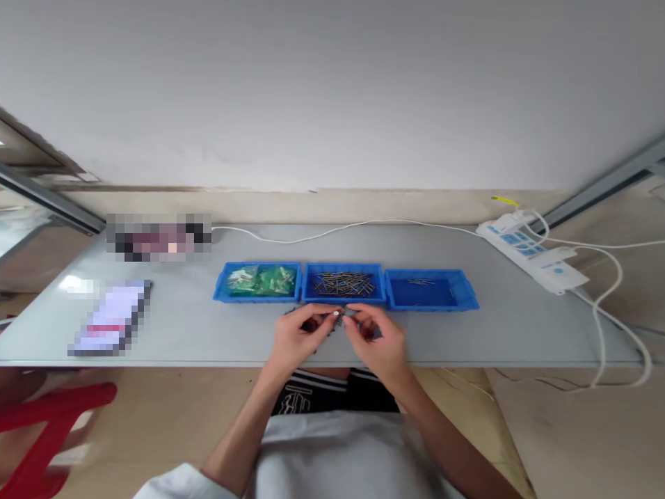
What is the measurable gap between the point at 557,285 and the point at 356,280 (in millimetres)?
404

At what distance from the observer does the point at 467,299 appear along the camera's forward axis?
385mm

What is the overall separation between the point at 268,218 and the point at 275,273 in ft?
0.68

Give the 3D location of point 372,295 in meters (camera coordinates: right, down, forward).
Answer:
(0.077, 0.116, 0.420)

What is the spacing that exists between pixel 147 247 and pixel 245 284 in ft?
0.78

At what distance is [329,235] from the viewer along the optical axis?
53.2cm

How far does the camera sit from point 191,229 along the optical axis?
0.48m

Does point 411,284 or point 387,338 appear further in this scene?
point 411,284

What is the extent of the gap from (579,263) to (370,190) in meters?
0.61

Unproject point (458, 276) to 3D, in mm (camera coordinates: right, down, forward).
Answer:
(237, 67, 413)

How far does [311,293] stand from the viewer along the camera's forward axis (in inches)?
16.47

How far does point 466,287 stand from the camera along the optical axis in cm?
39.5

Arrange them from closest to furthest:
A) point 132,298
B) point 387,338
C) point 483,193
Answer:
point 387,338, point 132,298, point 483,193

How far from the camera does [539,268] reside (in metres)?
0.46

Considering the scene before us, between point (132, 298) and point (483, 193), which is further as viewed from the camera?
point (483, 193)

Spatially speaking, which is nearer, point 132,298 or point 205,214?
point 132,298

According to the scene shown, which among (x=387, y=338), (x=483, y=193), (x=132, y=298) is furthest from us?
(x=483, y=193)

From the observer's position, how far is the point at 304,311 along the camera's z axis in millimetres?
319

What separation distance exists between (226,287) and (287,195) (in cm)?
27.5

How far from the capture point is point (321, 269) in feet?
1.47

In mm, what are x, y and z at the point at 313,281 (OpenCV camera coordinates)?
(-39, 87, 438)

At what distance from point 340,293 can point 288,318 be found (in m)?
0.13

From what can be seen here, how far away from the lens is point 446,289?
439mm
